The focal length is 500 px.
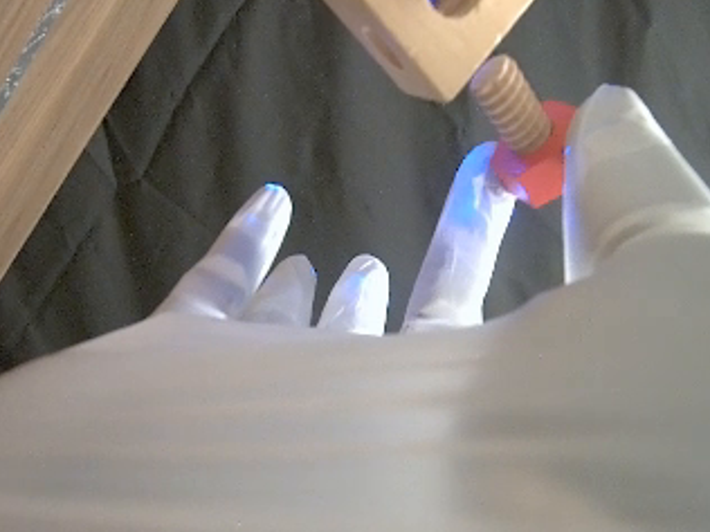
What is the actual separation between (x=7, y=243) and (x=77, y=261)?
0.291ft

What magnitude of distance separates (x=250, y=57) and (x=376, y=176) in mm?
192

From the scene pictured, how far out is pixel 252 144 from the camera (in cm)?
60.2

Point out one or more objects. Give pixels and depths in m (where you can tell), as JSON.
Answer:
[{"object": "block", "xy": [407, 3], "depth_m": 0.103}, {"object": "screw", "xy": [524, 129]}]

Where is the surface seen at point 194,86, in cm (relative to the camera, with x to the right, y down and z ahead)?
(-17.8, -18.3, 57.4)

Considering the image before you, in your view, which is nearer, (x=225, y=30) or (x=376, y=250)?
(x=225, y=30)

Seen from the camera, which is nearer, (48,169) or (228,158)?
(48,169)

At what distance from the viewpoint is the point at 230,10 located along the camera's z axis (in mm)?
561

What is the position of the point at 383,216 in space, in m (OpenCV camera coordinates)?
(0.037, -0.057, 0.656)

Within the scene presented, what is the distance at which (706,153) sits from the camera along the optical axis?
0.738 metres

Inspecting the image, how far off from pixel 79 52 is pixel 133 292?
0.982 feet

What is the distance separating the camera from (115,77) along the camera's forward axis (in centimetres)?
51.0

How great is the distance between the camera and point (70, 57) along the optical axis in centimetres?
37.9

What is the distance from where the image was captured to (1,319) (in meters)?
0.596

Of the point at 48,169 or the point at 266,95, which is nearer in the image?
the point at 48,169

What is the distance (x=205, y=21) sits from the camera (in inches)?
21.99

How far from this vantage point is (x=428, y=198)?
66.2 cm

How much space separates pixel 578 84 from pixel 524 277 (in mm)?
246
